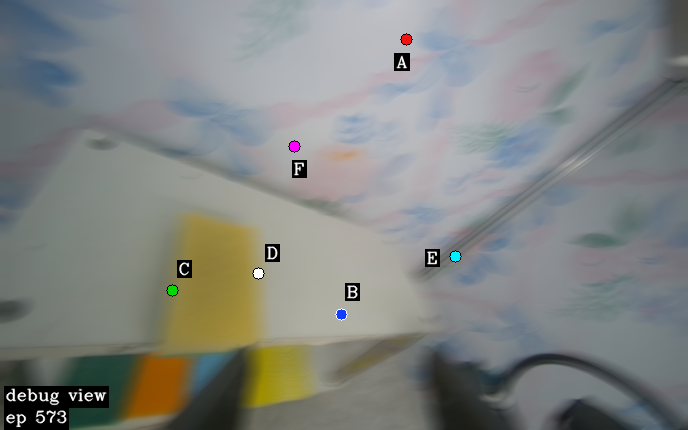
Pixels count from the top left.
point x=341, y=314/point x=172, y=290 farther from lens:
point x=341, y=314
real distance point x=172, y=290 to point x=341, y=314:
18.3 centimetres
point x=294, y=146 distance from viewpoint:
45.5 centimetres
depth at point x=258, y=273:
23.8 centimetres
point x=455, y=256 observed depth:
85.8 centimetres
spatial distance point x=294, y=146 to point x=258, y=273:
28.2 centimetres
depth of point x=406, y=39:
38.1 centimetres
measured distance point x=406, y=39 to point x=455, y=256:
68.7 centimetres
